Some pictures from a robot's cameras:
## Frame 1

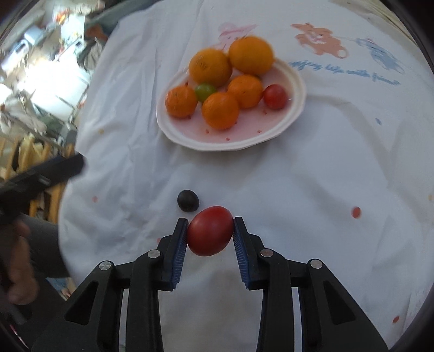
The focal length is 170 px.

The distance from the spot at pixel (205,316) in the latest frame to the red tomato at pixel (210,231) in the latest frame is 10 centimeters.
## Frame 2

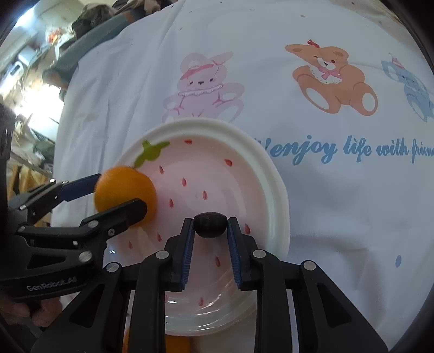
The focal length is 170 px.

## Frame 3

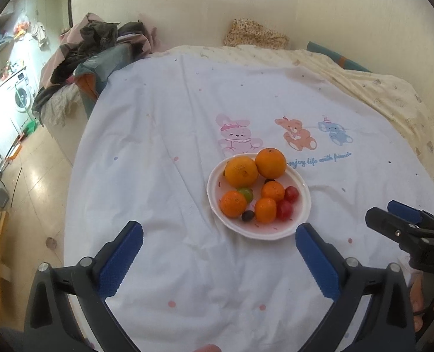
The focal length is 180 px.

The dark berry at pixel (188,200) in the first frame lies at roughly 17 centimeters from the camera.
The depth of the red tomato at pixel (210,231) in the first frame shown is 10 centimeters.
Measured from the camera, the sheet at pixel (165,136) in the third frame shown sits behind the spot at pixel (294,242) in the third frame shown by 13 centimeters.
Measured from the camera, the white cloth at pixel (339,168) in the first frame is 13 centimeters away.
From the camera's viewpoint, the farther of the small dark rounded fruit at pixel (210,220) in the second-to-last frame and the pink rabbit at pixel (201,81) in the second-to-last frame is the pink rabbit.
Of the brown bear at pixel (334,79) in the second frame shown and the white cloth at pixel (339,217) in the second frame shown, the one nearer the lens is the white cloth.
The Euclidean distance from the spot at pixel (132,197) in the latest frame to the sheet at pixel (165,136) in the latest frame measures 17 centimeters.
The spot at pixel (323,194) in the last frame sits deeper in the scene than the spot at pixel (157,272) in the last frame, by 12 centimeters.
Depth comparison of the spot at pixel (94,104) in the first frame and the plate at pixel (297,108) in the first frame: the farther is the spot at pixel (94,104) in the first frame.
